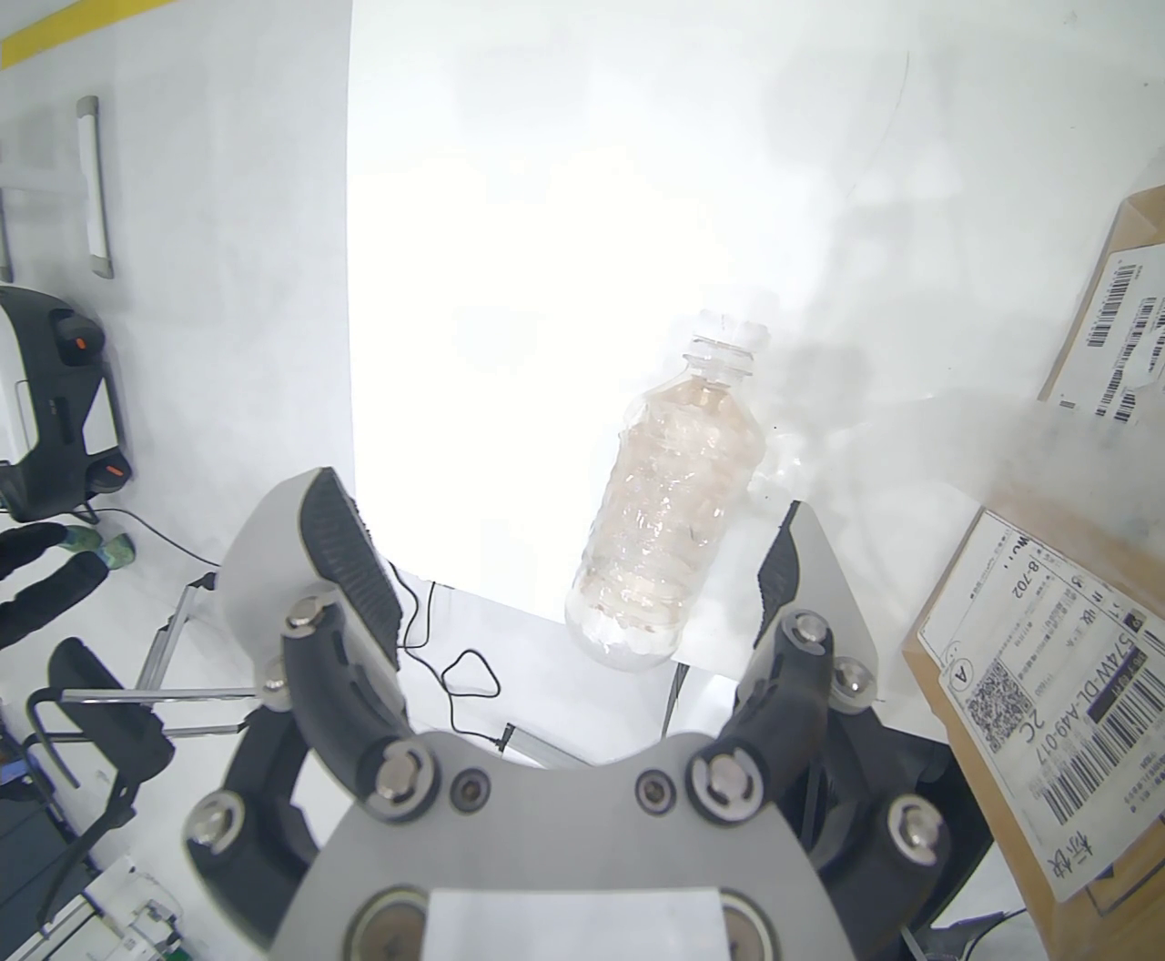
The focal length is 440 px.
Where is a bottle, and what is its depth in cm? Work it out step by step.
Position in the image: (689, 445)
Endpoints: (615, 464), (728, 514)
Span in pixels = √((728 - 615)² + (514 - 464)²) = 124 px
True span ≈ 6.6 cm
Distance = focal length × true span / span in pixels = 440 × 6.6 / 124 = 23.4 cm
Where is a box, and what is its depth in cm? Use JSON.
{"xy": [1017, 625], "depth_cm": 16.0}
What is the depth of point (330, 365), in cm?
106.0
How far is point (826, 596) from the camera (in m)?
0.10
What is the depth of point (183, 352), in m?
1.21
